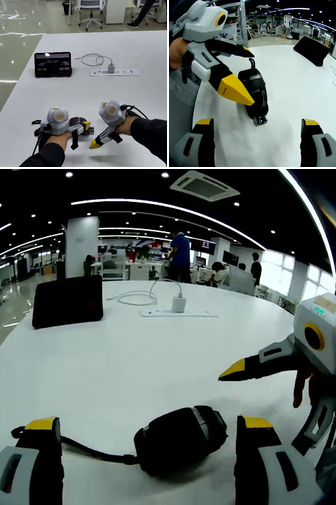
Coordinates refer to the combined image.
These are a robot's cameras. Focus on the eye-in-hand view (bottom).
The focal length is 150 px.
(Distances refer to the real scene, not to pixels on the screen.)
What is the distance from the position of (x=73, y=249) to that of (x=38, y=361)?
5.369m

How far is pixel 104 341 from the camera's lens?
0.314 meters

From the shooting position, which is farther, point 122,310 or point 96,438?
point 122,310

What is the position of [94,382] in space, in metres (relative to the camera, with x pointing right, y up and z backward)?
(-0.118, -0.073, -0.213)

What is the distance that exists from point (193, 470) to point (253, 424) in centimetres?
10.7

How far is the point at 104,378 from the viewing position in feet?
0.735

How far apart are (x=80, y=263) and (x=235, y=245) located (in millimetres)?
6668

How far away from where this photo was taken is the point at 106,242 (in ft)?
16.548

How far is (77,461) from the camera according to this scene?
0.102 metres

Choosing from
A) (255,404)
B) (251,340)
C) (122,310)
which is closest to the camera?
(255,404)

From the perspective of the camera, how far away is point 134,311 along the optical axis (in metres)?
0.474

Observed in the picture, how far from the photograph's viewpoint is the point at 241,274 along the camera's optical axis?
148.9 centimetres

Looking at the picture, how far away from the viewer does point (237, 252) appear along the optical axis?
5640mm

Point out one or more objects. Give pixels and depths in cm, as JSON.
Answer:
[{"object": "black tape measure", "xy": [181, 438], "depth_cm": 9.3}]

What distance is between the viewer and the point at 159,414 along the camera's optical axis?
0.186 metres

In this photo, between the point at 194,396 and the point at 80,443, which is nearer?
the point at 80,443

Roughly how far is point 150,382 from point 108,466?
0.147 metres

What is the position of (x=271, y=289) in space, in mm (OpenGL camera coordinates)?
(3782, 1794, -4272)
